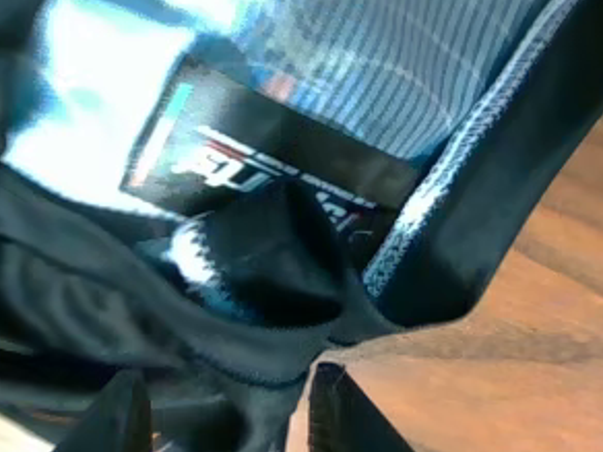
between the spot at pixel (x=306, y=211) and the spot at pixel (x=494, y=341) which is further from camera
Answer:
the spot at pixel (x=494, y=341)
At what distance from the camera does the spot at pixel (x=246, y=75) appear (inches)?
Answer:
roughly 4.7 inches
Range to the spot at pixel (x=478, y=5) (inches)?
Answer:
roughly 4.8 inches
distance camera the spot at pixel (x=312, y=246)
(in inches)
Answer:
roughly 5.0 inches
